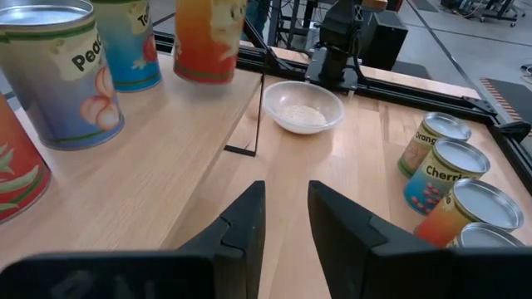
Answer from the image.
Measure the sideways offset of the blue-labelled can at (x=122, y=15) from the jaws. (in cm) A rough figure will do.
left 14
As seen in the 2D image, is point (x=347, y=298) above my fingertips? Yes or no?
No
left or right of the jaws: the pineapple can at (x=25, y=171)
left
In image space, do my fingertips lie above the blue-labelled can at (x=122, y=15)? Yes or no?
No
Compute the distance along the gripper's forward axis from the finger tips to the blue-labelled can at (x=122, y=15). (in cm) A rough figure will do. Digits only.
18
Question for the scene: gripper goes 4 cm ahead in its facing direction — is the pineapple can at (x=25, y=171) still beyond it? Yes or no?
Yes
